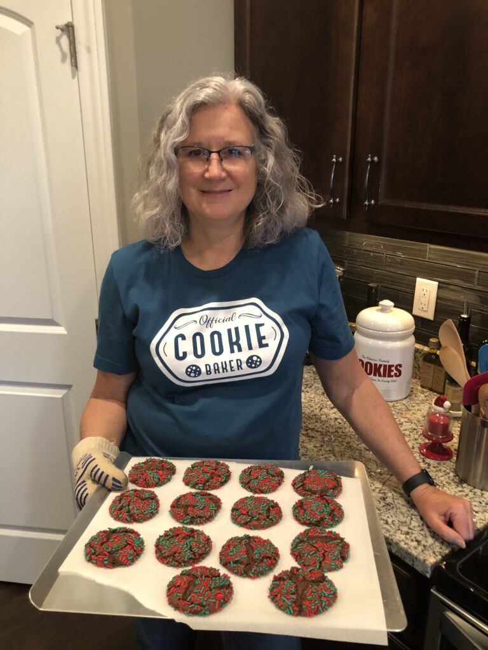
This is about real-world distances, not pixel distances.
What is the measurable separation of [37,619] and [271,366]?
5.23ft

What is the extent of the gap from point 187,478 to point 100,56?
4.08ft

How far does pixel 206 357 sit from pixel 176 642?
2.11 ft

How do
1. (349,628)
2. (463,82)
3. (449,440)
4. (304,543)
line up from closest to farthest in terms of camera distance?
(349,628) → (304,543) → (463,82) → (449,440)

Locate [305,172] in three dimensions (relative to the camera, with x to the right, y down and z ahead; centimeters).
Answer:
(19, -46, 155)

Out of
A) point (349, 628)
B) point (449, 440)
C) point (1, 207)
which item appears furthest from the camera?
point (1, 207)

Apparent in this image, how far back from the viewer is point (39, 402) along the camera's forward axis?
1861 mm

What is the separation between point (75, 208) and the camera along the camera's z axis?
5.47ft

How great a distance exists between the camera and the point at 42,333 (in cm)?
179

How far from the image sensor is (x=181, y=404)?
43.8 inches

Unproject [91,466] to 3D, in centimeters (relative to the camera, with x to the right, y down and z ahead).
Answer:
(-31, 29, 104)

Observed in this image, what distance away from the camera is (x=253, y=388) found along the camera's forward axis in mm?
1088

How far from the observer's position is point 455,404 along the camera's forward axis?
4.83ft

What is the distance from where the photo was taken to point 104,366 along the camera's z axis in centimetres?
117

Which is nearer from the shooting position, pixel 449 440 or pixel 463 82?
pixel 463 82

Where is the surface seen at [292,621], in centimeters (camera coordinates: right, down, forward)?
(7, 44, 77)

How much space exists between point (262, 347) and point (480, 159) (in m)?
0.62

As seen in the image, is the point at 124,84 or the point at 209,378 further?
the point at 124,84

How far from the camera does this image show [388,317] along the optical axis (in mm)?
1524

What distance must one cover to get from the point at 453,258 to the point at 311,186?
0.50m

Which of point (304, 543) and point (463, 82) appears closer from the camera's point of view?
point (304, 543)

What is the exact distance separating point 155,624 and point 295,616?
47cm

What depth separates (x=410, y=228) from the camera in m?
1.32
